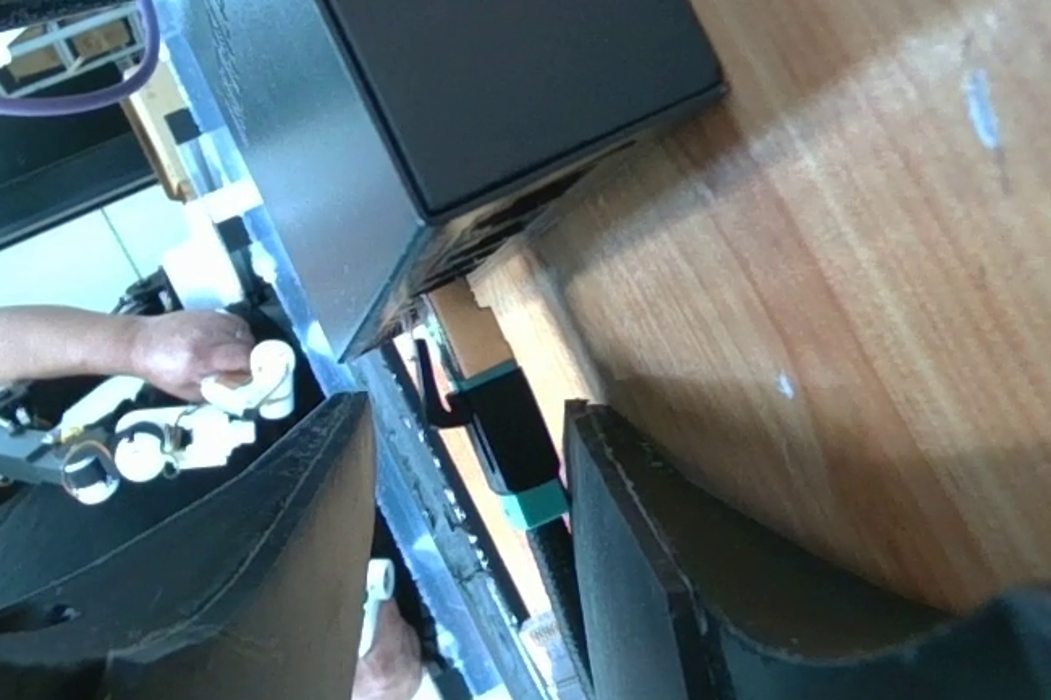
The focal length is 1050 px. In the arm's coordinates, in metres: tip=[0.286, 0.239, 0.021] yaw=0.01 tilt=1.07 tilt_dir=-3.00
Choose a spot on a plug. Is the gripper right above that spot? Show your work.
Plug: pixel (514, 438)
Spot straight below the gripper: (568, 370)
Offset right in the image: about 0.009 m (as if seen from straight overhead; perspective puts the point's pixel left of the landing spot)
Offset up in the image: about 0.009 m (as if seen from straight overhead; perspective puts the point's pixel below the landing spot)
Image right, in the arm's axes = (cos(yaw), sin(yaw)) = (cos(0.01), sin(0.01)) = (1.000, 0.010)
Image up, in the arm's axes = (-sin(yaw), cos(yaw)) = (-0.010, 1.000)
Move = offset right * image right + offset up * image up = 0.009 * (1.000, 0.010) + 0.009 * (-0.010, 1.000) = (0.009, 0.009) m
New position = tip + move = (0.286, 0.239) + (0.009, 0.009) = (0.295, 0.248) m
Distance to move = sqrt(0.009^2 + 0.009^2) = 0.013 m
Lined up (within 0.02 m)? 0.013 < 0.02, so yes
